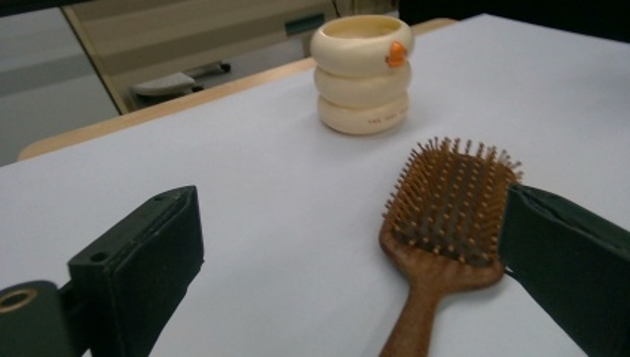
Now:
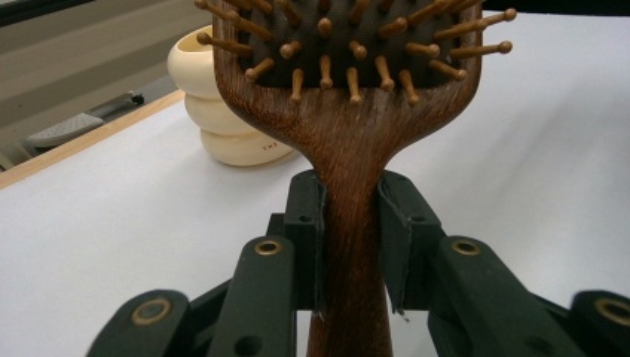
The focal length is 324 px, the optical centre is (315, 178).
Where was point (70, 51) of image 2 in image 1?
[186, 16]
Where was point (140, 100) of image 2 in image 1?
[227, 68]
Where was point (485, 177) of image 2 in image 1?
[553, 178]
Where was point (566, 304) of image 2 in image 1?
hidden
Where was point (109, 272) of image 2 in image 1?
[244, 188]
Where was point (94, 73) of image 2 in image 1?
[200, 38]
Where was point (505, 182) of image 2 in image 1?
[571, 185]
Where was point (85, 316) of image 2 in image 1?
[229, 211]
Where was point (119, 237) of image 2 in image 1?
[249, 166]
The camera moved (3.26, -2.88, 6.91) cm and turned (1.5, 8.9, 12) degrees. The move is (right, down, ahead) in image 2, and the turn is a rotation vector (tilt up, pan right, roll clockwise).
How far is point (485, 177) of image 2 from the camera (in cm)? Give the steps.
In image 1: (553, 178)
Lens distortion: small
Without the rotation = (553, 178) rotated by (-1.5, -8.9, -12) degrees = (479, 146)
Shift in y = 146 − 177 = -31 px
Pixels from centre = 146 − 178 = -32 px
Depth = (focal length × move down − pixels from centre × move ahead) ÷ shift = (324 × (-2.88) − (-32) × 6.91) ÷ (-31) = (-933.12 − (-221.12)) ÷ (-31) = -712 ÷ (-31) = 23.0 cm
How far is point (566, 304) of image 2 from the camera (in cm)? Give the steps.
In image 1: hidden, so can't triangulate
Estimated depth ≈ 15.4 cm
